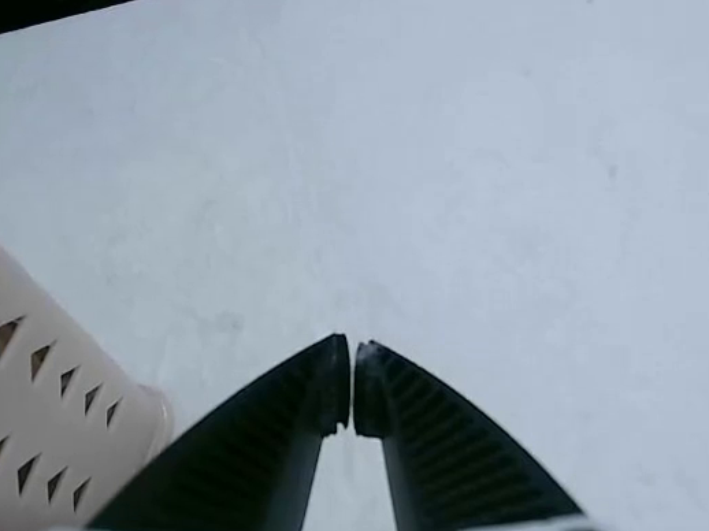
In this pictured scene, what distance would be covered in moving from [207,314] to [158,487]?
0.647 feet

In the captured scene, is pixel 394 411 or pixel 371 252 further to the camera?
pixel 371 252

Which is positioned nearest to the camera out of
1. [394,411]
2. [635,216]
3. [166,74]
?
[394,411]

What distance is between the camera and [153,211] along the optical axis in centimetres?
31.5

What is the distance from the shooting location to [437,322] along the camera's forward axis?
27.1 centimetres

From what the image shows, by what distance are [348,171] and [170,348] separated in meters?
0.12

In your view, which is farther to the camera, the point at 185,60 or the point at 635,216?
the point at 185,60

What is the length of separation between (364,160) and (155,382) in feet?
0.48

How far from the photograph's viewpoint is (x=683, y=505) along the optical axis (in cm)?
22.6

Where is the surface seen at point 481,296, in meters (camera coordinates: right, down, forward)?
(0.057, 0.014, 0.276)

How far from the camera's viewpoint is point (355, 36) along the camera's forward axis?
0.36 metres

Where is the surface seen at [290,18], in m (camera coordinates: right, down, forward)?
(-0.038, -0.148, 0.376)

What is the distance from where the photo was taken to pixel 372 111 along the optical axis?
13.21 inches

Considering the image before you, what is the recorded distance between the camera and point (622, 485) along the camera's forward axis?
9.11 inches

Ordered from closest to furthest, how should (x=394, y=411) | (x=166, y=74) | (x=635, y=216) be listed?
(x=394, y=411) → (x=635, y=216) → (x=166, y=74)

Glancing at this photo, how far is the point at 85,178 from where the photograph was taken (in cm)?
32.9

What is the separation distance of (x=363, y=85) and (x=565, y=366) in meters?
0.19

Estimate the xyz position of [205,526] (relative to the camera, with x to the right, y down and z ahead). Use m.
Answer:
(-0.020, 0.035, 0.083)

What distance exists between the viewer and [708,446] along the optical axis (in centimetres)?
23.5

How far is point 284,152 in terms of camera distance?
1.071 ft

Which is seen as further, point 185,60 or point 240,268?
point 185,60

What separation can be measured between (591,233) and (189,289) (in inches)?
7.43

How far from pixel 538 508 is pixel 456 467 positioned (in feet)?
0.05
